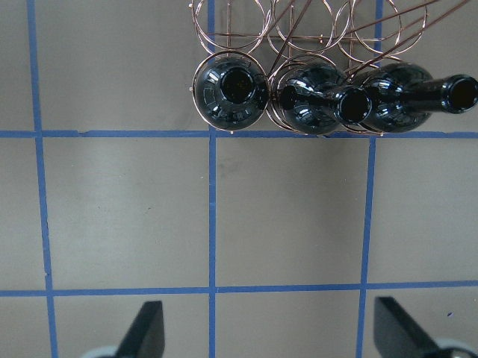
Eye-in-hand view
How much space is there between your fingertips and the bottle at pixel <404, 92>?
approximately 26 centimeters
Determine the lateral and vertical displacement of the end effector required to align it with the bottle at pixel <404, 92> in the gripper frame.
14 centimeters right, then 12 centimeters up
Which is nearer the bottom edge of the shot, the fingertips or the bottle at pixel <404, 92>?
the fingertips
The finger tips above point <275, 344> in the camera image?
yes
